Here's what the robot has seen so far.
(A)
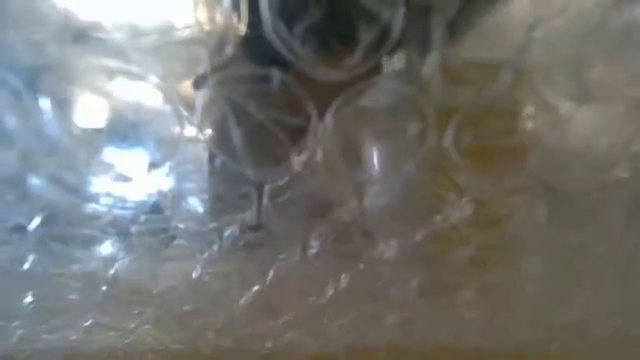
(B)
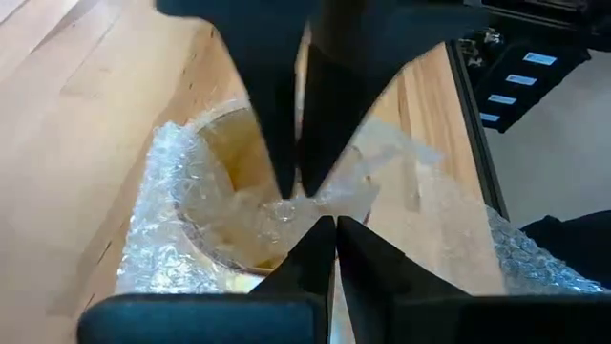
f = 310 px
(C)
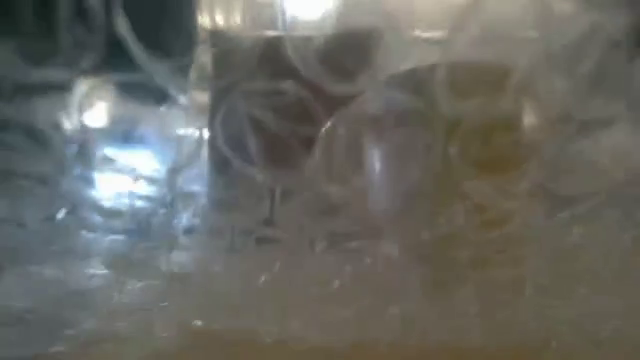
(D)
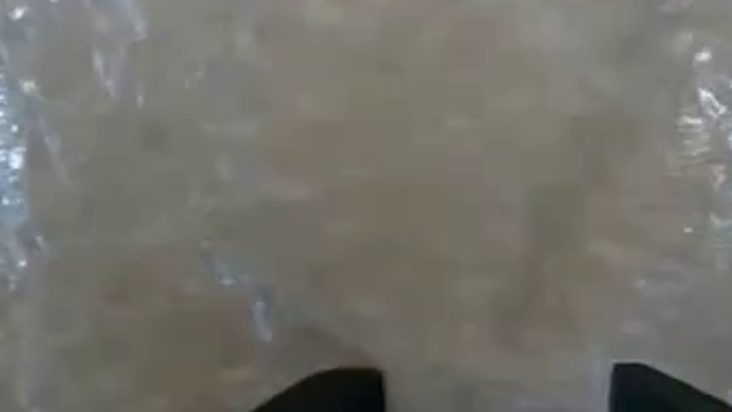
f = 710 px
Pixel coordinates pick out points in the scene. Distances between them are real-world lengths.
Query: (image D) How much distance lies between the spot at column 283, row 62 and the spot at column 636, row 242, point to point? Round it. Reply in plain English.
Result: The actual distance between the spot at column 283, row 62 and the spot at column 636, row 242 is close to 6 cm.
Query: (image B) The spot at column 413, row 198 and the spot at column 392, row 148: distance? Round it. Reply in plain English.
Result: Taking depth into account, the spot at column 413, row 198 and the spot at column 392, row 148 are 5 cm apart.
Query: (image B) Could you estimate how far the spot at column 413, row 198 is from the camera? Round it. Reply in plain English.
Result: The camera is separated from the spot at column 413, row 198 by 28 cm.
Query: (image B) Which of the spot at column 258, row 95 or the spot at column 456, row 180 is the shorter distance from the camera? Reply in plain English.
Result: The spot at column 258, row 95 and the spot at column 456, row 180 differ in depth, and the closer of them is the spot at column 258, row 95.
